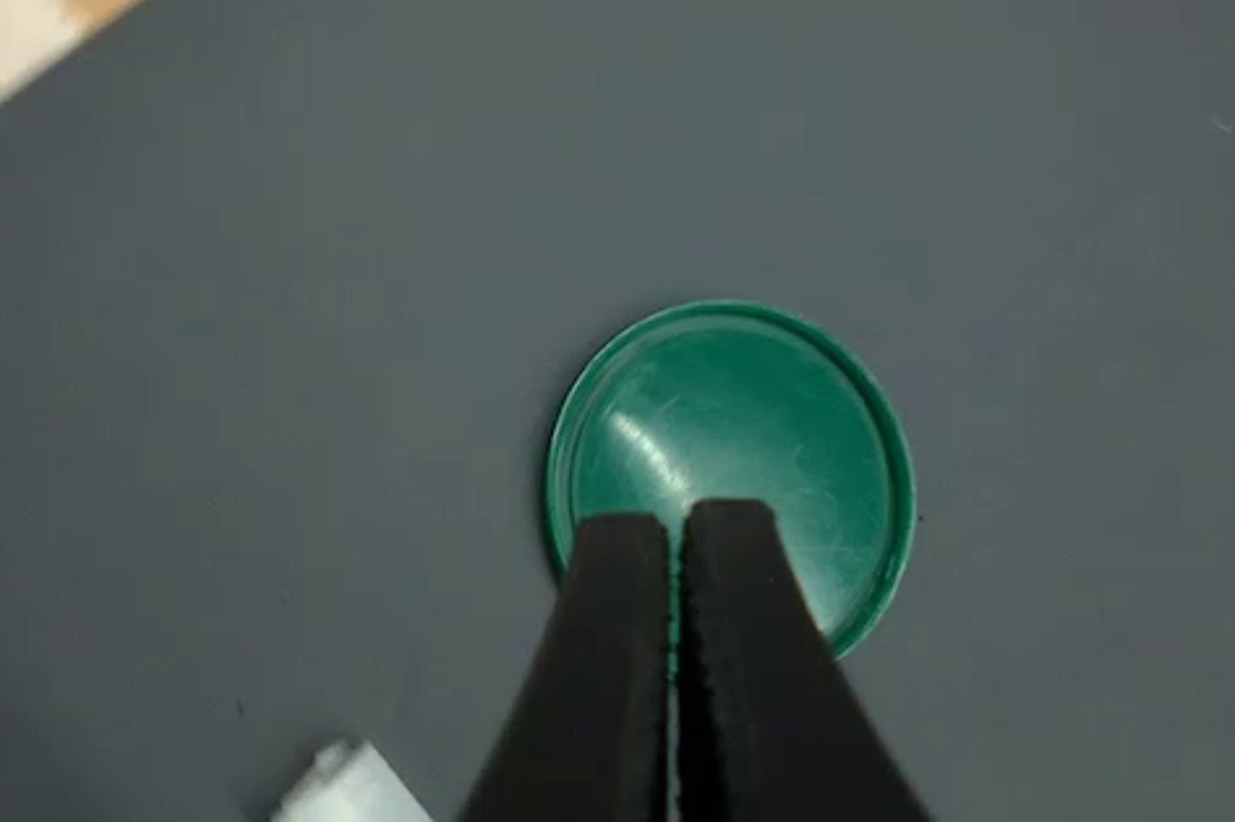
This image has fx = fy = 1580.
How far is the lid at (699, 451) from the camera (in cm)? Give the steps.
Actual size ≈ 8.7 cm
Edges: (559, 411), (915, 515)
Size in the image = √((915 − 559)² + (515 − 411)²) = 371 px
Distance from the camera = focal length × actual size ÷ size in the image = 1580 × 8.7 ÷ 371 = 37.1 cm
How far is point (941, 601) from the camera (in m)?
0.367
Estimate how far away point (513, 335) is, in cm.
36.2
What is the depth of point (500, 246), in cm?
36.8
